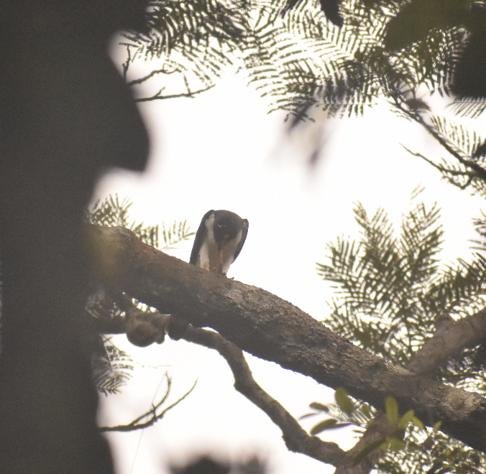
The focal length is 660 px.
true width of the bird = 0.12 m
